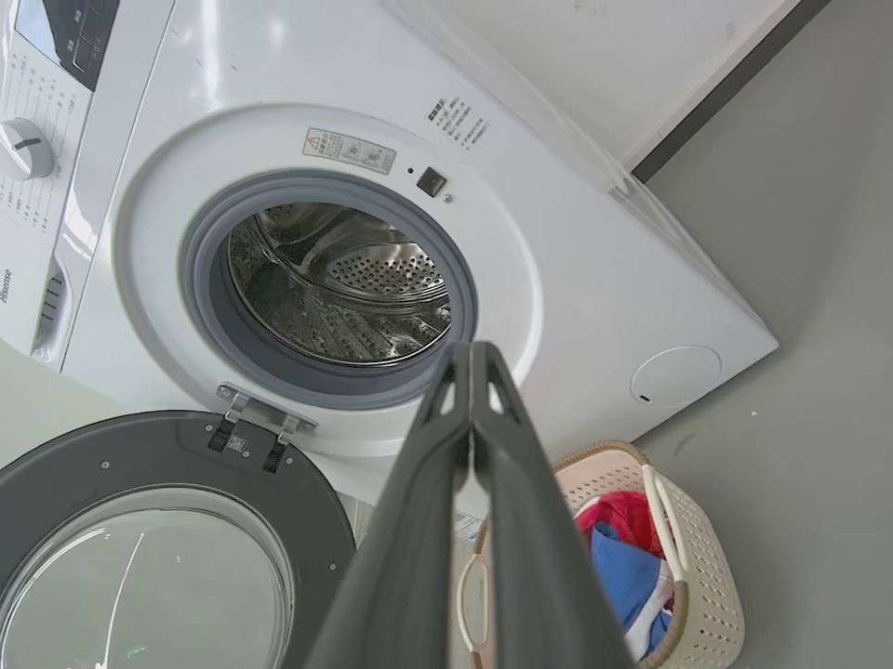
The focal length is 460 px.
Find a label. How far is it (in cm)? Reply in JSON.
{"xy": [329, 145], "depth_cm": 42.4}
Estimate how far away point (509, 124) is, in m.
0.392
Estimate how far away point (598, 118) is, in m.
0.946
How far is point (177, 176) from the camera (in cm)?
44.0
